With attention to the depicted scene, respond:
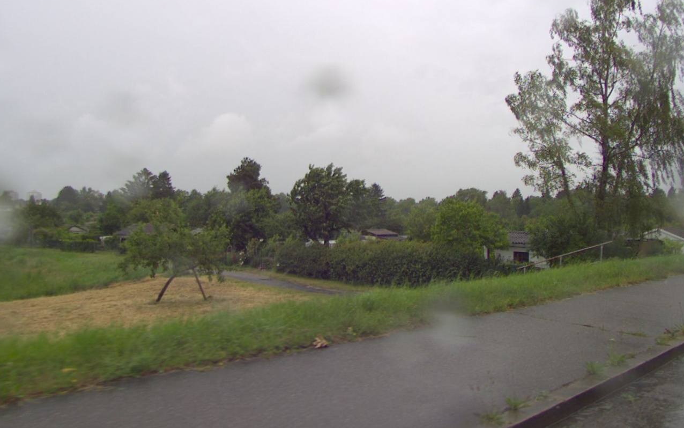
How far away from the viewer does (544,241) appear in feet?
89.4

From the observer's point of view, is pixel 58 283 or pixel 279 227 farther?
pixel 279 227

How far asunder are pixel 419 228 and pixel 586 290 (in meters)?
20.5

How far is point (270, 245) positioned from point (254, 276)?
321 inches

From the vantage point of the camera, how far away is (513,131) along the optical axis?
31.5 metres

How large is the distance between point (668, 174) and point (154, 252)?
92.7 feet

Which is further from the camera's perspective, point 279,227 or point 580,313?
point 279,227

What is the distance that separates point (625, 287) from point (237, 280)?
1933 cm

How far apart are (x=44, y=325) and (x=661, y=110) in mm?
28152

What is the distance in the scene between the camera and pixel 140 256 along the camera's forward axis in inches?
692

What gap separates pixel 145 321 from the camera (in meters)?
14.1

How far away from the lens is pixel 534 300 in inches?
355

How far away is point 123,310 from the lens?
656 inches

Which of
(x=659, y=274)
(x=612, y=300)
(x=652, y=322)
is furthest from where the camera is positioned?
(x=659, y=274)

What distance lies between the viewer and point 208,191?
257 feet

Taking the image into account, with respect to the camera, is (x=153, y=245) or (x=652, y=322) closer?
(x=652, y=322)

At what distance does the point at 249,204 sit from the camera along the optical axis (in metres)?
47.4

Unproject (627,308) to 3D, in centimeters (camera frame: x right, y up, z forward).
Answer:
(453, -145, 881)

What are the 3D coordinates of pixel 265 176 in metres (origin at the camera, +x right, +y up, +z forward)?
(-10.17, 4.71, 69.96)

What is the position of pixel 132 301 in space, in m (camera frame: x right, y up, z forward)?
(-7.97, -3.20, 19.67)

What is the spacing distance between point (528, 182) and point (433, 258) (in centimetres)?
1280

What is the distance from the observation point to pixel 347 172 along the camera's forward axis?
33450mm

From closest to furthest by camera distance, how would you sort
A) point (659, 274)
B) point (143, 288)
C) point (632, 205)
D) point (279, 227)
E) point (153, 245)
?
point (659, 274) → point (153, 245) → point (143, 288) → point (632, 205) → point (279, 227)
